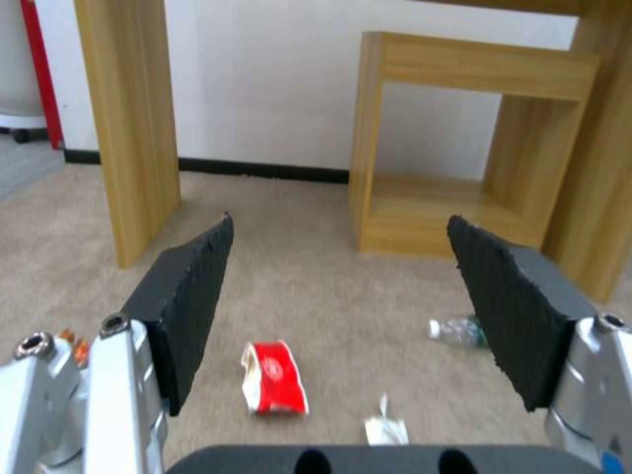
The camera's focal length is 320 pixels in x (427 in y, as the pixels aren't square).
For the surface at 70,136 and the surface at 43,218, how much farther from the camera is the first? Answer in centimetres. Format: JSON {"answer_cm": 33}
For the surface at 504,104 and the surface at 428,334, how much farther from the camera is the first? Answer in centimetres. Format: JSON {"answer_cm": 44}
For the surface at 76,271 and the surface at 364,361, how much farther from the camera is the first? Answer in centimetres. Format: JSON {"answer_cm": 15}
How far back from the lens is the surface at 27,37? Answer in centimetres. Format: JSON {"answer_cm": 136}
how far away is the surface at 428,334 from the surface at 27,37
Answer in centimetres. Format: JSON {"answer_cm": 182}
